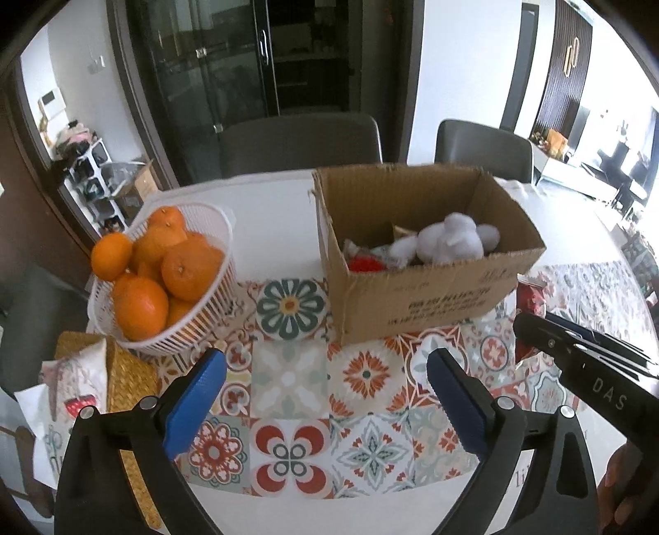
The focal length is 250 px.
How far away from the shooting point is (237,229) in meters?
0.433

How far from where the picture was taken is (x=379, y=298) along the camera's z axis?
0.211 metres

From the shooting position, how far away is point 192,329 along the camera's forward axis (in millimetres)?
277

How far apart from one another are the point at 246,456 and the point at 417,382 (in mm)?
222

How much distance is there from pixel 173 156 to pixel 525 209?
1.827 metres

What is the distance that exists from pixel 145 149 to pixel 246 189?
49.68 inches

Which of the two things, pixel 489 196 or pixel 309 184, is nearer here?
pixel 489 196

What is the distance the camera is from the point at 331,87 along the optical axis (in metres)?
1.473

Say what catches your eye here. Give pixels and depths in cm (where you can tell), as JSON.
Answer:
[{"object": "open box", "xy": [433, 304], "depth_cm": 24.4}, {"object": "printed cloth", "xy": [61, 395]}, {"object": "red packet", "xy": [531, 294], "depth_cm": 13.2}, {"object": "woven mat", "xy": [127, 378], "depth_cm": 21.6}]

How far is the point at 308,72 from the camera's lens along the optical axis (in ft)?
4.471

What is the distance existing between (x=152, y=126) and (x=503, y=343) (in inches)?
71.30

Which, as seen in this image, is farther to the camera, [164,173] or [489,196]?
[164,173]

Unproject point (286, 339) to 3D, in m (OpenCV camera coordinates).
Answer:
(-0.051, 0.076, 0.315)

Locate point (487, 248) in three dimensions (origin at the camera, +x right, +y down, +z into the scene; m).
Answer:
(0.207, -0.041, 0.278)

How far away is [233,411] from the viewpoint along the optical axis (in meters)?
0.261

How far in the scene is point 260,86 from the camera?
40.51 inches

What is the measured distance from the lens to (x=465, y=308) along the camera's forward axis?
27.4cm

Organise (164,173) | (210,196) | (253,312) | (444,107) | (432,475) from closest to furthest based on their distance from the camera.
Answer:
1. (432,475)
2. (253,312)
3. (210,196)
4. (444,107)
5. (164,173)
